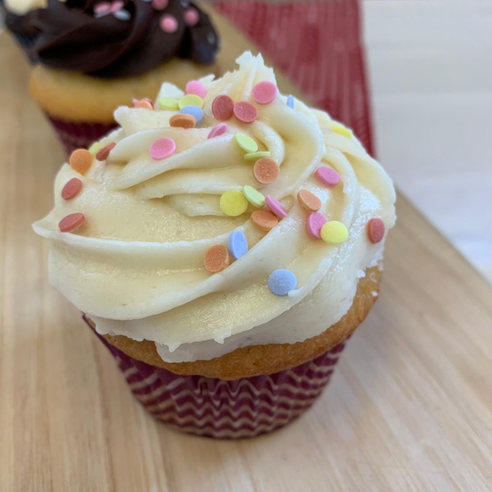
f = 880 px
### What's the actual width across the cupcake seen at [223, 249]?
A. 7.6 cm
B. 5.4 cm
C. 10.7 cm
A

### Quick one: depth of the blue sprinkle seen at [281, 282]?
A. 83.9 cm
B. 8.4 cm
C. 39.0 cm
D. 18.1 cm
D

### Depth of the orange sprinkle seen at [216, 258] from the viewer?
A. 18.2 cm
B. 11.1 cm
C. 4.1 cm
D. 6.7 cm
A

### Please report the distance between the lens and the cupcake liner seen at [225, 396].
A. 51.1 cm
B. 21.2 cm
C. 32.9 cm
B

